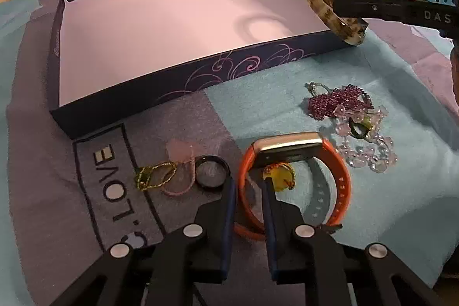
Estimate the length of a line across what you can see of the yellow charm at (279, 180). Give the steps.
Real size: about 1.7 cm
Endpoints: (276, 163), (281, 191)
Size in the image = sqrt((281 - 276)^2 + (191 - 163)^2) = 28 px
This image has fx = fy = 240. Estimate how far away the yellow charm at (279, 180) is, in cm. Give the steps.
Distance = focal length * real size / size in the image = 240 * 1.7 / 28 = 14.6 cm
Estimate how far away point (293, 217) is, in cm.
8.7
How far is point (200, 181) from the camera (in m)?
0.133
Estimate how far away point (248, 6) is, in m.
0.250
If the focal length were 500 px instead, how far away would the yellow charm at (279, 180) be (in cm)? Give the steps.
Distance = focal length * real size / size in the image = 500 * 1.7 / 28 = 30.4 cm
